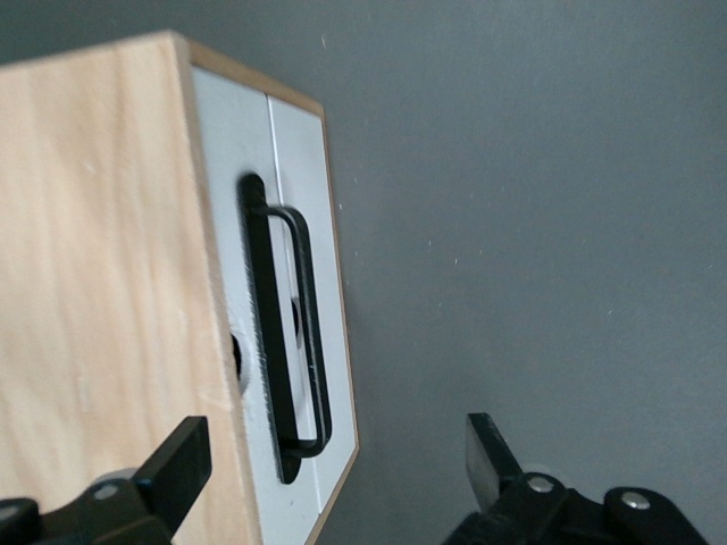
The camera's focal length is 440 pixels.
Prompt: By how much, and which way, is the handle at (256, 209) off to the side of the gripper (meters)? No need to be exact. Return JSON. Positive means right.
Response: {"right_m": -0.06}

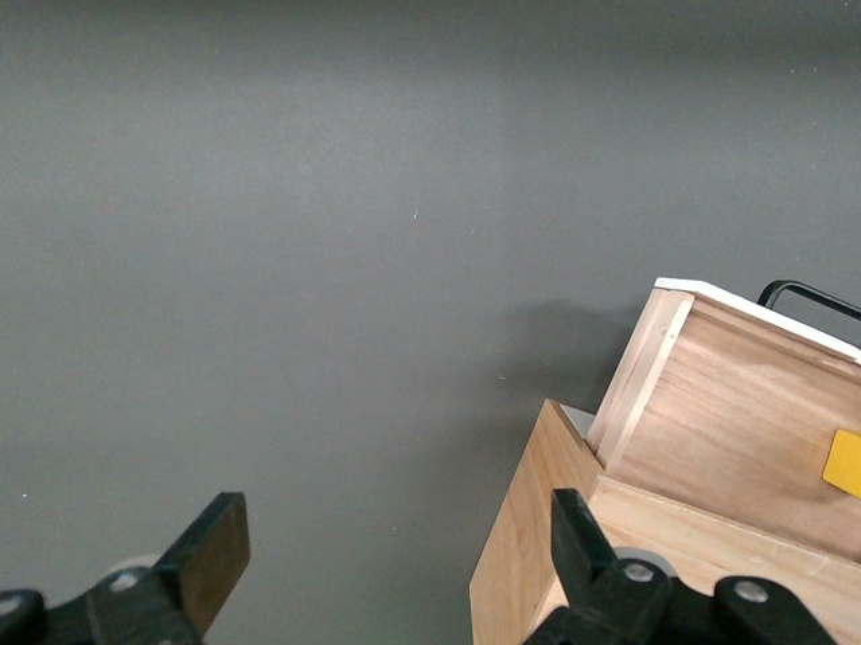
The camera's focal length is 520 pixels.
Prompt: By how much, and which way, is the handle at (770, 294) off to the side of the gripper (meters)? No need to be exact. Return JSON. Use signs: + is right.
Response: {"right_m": 0.29}

